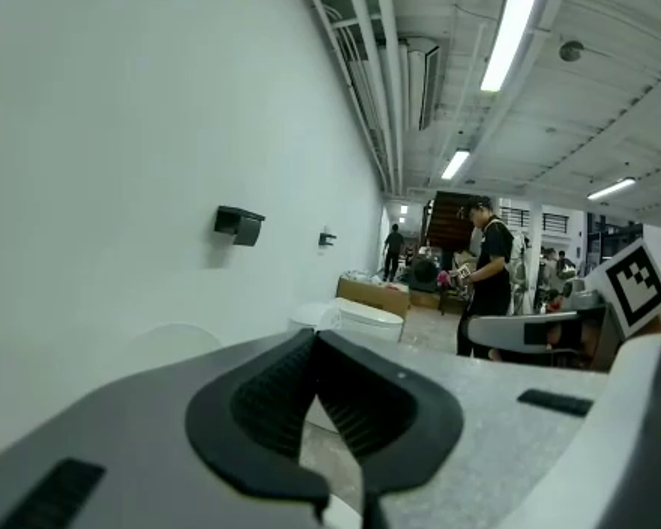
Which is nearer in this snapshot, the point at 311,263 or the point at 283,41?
the point at 283,41

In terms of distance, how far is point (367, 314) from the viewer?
6.424 feet

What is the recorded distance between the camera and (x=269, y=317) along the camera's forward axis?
4.133ft

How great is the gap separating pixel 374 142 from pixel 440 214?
2.866m

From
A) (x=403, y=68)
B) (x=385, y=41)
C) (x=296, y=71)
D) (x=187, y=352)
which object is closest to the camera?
(x=187, y=352)

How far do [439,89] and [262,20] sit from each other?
80.70 inches

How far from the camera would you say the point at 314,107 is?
1217 millimetres

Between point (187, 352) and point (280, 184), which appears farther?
point (280, 184)

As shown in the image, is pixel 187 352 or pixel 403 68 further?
pixel 403 68

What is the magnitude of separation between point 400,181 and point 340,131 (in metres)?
2.731

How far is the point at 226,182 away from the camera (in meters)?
0.734

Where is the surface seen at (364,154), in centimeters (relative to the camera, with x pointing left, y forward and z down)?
(-45.6, 269.4, -141.8)

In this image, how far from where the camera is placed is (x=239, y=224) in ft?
2.394

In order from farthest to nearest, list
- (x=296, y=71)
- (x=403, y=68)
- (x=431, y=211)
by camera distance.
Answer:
(x=431, y=211) > (x=403, y=68) > (x=296, y=71)

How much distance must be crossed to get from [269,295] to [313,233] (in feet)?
1.958

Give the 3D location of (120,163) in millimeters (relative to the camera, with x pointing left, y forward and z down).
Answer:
(506, 382, -223)

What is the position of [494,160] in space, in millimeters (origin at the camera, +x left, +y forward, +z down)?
(-2796, 3089, -1627)

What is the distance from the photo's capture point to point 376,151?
3.010 meters

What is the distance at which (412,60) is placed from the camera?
1318mm

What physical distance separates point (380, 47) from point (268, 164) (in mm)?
1338

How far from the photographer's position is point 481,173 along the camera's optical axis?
145.06 inches

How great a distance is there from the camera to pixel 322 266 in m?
1.962

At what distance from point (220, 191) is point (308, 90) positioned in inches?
35.54
